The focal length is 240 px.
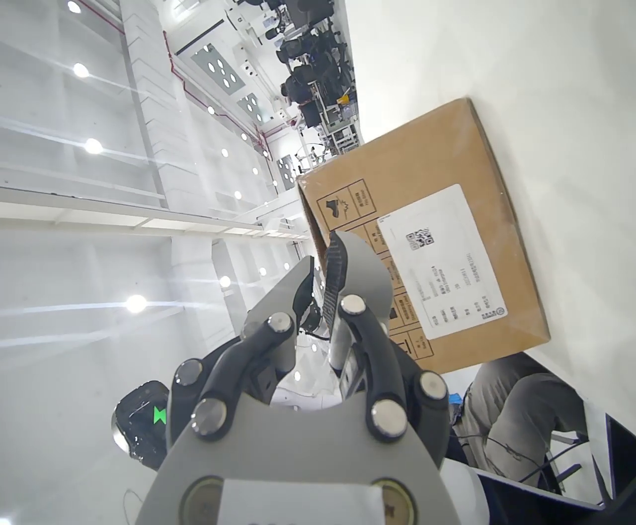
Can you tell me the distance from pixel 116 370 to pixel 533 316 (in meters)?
4.41

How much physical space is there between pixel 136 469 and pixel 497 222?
4.67m

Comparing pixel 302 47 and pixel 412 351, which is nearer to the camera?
pixel 412 351

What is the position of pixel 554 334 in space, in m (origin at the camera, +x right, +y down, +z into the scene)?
(0.203, 0.067, 0.183)

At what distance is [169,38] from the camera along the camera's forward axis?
5.00m

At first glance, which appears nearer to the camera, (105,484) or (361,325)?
(361,325)

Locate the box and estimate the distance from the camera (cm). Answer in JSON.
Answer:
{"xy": [423, 239], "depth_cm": 21.1}

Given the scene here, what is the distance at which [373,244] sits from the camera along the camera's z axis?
22.2 centimetres

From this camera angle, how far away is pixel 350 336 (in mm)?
85

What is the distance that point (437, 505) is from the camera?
0.04 metres

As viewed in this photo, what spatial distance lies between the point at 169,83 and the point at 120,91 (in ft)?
3.62

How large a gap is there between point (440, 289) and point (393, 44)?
295 millimetres

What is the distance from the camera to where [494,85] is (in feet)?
0.48

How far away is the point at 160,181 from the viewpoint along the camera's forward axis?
4.59 meters

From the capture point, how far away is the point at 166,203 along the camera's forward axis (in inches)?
182.16

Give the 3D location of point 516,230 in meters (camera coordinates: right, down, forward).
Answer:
(0.171, -0.021, 0.190)

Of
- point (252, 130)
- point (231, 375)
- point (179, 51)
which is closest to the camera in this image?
point (231, 375)

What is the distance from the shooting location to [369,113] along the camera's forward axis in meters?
0.58
